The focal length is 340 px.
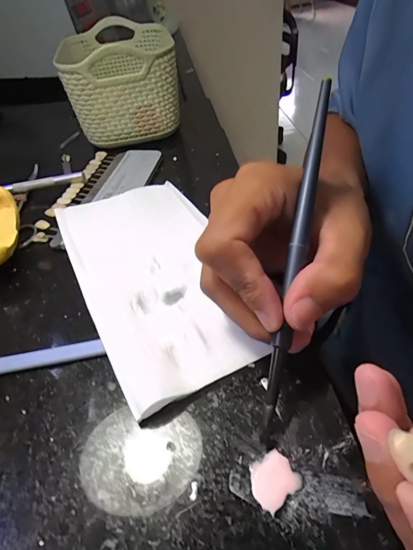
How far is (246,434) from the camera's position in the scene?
15.1cm

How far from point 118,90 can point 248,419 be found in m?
0.314

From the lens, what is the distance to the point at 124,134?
35.8 centimetres

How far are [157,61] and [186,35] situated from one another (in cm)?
77.8

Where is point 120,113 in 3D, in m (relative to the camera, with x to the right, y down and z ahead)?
(-0.086, -0.161, 0.343)

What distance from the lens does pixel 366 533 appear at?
4.84 inches

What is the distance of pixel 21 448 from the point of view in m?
0.156

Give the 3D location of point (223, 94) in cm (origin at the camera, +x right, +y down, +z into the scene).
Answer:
(5.2, -55.5, 106.0)

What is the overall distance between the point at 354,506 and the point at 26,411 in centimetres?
15.0

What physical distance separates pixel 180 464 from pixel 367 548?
0.241 feet

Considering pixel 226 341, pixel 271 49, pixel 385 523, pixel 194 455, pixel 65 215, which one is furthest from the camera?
pixel 271 49

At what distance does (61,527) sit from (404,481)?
124 millimetres

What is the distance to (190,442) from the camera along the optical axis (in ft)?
0.496

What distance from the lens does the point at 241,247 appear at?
5.50 inches

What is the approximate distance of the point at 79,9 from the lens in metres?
0.583

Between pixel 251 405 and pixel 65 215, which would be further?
pixel 65 215

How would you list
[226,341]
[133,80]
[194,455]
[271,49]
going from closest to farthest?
[194,455], [226,341], [133,80], [271,49]

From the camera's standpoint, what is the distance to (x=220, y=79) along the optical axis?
3.488 ft

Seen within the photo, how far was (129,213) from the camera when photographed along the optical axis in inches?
12.18

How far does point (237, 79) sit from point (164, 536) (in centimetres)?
119.6

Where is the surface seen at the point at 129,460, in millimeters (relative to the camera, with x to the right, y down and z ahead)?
(-33, 80, 148)

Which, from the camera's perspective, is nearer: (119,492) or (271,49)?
(119,492)

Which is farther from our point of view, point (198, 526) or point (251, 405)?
point (251, 405)
